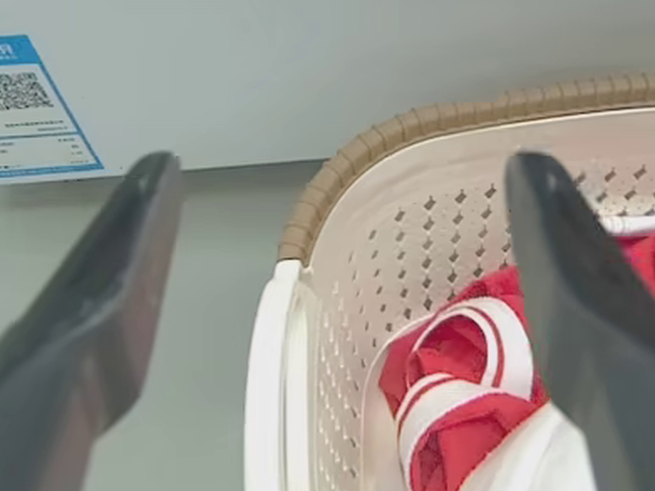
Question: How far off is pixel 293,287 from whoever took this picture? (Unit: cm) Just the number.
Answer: 26.2

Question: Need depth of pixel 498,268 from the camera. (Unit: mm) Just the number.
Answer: 371

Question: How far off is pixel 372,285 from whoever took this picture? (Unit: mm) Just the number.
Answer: 322

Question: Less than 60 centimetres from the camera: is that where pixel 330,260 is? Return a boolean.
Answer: True

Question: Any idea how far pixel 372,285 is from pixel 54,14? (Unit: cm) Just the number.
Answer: 16.1

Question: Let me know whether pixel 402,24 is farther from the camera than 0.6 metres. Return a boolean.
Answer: False

